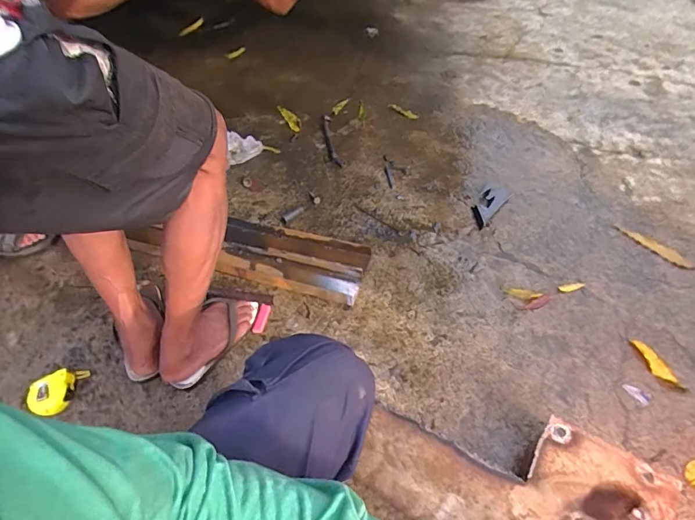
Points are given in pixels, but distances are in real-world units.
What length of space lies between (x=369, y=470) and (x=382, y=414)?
0.321 feet

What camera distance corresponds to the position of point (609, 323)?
967 mm

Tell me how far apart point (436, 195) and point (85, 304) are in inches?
37.78

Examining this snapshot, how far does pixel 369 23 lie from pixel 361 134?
1.04 m

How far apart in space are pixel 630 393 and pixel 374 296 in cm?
54.4

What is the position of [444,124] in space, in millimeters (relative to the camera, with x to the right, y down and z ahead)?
(342, -480, 1541)

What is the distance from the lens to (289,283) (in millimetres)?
1024

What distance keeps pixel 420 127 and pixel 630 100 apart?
90.5 cm

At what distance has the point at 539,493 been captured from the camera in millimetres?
661

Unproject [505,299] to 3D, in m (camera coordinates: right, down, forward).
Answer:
(0.367, 0.091, 1.012)

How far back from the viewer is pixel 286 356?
1.835 ft

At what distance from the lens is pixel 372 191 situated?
128.4 cm

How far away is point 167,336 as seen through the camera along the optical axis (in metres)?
0.82

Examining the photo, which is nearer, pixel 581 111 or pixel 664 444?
pixel 664 444

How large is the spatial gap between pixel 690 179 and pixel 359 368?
4.574ft

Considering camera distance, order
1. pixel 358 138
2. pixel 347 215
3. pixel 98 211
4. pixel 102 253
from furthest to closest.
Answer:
1. pixel 358 138
2. pixel 347 215
3. pixel 102 253
4. pixel 98 211

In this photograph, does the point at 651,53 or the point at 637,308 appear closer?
the point at 637,308

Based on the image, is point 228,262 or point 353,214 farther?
point 353,214

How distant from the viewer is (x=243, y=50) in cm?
205.3

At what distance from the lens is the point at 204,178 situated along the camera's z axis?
0.69 meters

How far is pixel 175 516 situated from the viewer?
30.6cm

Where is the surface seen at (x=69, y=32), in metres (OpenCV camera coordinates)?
(-0.257, -0.211, 0.403)

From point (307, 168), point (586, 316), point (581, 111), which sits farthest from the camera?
point (581, 111)
